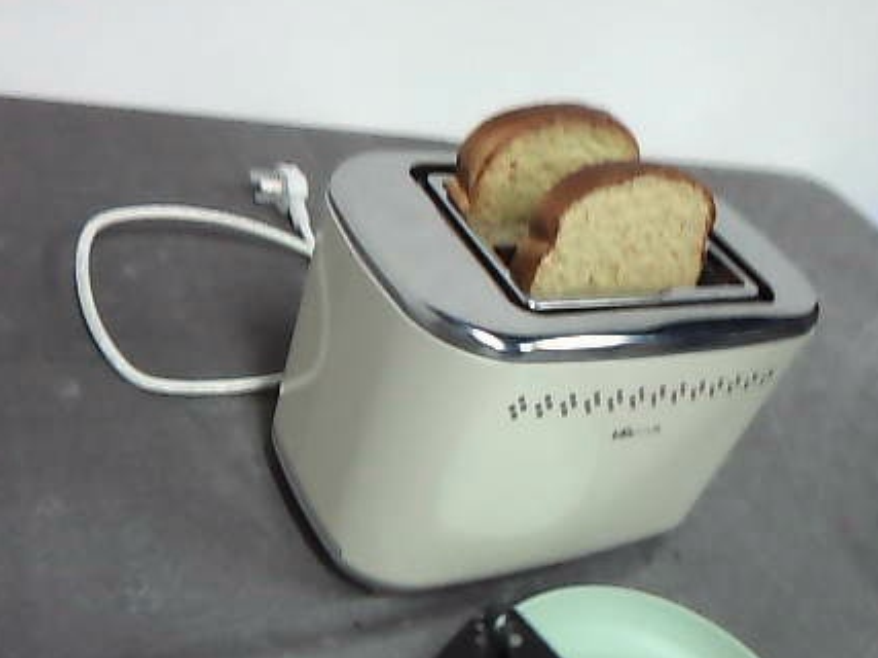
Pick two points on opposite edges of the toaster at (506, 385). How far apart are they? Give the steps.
Actual size: about 24.8 cm
Edges: (288, 352), (747, 423)
Apparent size = sqrt((747 - 288)^2 + (423 - 352)^2) = 464 px
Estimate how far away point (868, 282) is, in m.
1.02
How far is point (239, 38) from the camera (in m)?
0.79
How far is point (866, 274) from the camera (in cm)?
103.6
